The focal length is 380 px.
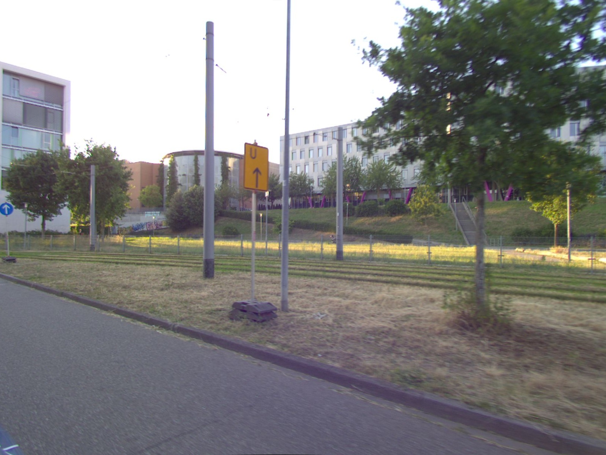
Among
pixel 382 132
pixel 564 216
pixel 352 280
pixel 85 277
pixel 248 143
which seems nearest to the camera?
pixel 382 132

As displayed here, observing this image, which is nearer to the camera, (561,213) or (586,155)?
(586,155)

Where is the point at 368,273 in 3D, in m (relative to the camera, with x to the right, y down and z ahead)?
(2.13, 1.45, 12.53)

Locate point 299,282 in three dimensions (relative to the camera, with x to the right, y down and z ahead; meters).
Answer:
(-0.10, 1.40, 9.94)

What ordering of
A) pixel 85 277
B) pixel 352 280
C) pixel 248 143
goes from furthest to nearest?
pixel 85 277 > pixel 352 280 > pixel 248 143

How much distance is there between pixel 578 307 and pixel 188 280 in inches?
360

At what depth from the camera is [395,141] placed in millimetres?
5499

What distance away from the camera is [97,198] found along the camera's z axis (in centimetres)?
3346

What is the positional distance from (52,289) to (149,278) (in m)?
2.50

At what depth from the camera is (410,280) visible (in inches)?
413

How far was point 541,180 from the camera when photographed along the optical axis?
5523 millimetres

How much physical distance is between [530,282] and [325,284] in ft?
17.8

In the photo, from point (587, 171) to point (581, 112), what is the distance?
84 centimetres

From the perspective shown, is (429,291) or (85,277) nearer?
(429,291)

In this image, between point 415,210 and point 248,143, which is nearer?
point 248,143

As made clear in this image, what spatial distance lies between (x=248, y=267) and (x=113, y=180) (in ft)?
85.0

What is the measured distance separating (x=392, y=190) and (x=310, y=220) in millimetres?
18005

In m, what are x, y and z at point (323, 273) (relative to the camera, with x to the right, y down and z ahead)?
(0.64, 1.40, 11.99)

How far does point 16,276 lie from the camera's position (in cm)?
1273

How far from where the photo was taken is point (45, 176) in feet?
137

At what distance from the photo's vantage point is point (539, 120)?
4344 mm

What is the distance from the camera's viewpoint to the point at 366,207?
64064mm

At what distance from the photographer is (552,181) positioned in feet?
17.8
